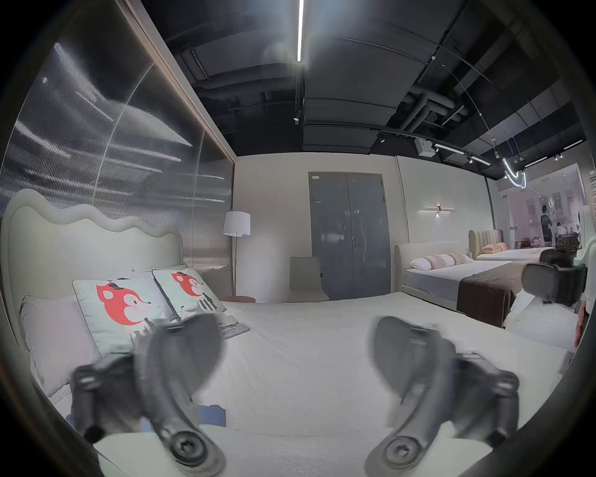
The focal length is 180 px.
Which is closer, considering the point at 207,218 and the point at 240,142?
the point at 207,218

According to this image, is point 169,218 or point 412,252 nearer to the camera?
point 169,218

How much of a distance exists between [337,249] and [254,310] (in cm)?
205.8

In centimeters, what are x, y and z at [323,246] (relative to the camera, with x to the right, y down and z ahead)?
(42.2, 14.2, 294.4)

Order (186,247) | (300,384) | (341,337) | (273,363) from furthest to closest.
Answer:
1. (186,247)
2. (341,337)
3. (273,363)
4. (300,384)

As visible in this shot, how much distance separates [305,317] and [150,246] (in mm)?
1190

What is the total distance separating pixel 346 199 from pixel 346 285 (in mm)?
1494

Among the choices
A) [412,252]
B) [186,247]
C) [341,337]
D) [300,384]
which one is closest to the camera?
[300,384]

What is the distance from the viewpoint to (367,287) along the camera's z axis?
289.9 cm

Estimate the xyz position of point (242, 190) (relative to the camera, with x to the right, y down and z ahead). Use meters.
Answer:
(-1.014, -0.868, 3.012)

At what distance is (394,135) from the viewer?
123.39 inches

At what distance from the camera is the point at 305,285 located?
207.2 cm

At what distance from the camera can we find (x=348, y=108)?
6.346ft

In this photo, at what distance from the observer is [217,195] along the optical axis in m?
2.399

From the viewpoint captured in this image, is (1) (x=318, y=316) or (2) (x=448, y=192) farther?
(2) (x=448, y=192)

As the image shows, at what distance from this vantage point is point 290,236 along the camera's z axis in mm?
2944

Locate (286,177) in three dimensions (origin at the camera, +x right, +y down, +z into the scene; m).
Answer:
(-0.217, -1.081, 3.035)

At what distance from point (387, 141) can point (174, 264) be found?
4186mm

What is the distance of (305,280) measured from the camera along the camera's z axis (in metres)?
2.095

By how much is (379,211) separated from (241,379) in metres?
3.207

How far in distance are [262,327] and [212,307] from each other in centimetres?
36.0

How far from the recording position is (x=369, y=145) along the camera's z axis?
2827 millimetres

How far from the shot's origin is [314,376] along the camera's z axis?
451mm
